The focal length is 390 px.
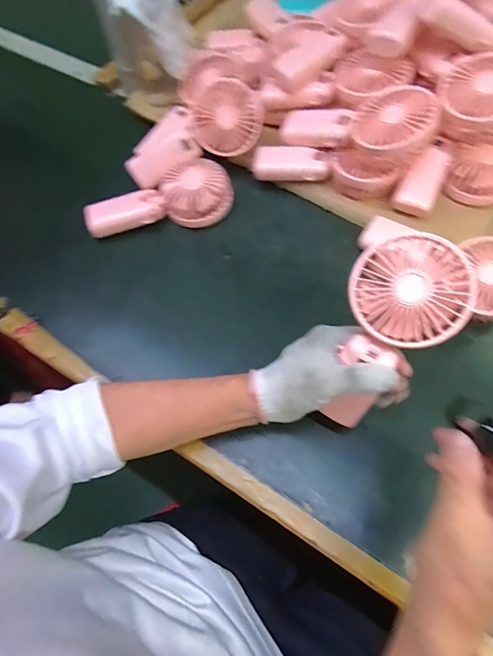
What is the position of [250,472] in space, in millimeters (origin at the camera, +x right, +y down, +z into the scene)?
(4, 143, 387)

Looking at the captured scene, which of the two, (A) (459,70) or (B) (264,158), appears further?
(B) (264,158)

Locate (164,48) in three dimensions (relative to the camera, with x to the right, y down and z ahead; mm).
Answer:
(-101, -343, 479)

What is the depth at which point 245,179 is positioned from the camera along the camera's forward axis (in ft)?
1.78

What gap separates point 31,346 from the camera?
1.506ft

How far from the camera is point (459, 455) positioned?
255 mm

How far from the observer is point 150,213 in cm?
50.5

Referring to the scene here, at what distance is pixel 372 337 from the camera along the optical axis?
1.050ft

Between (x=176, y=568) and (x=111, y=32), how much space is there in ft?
2.28

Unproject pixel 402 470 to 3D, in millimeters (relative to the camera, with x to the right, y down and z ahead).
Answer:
(154, 141, 386)

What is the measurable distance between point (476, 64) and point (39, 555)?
2.051 feet

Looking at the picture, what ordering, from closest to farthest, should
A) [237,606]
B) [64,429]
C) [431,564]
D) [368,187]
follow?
[431,564] → [64,429] → [237,606] → [368,187]

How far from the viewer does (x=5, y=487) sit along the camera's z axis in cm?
28.7

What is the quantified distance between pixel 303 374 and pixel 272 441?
0.366ft

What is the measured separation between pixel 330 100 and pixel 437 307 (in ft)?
1.12

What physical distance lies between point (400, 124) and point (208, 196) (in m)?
0.23

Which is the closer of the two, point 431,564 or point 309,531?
point 431,564

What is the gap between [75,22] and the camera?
3.270ft

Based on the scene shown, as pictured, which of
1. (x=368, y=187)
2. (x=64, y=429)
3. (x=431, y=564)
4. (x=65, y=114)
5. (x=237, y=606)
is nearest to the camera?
(x=431, y=564)

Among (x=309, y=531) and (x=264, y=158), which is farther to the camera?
(x=264, y=158)

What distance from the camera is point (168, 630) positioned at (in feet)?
1.17

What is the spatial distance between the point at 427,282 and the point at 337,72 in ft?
1.15

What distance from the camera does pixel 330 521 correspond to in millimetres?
361
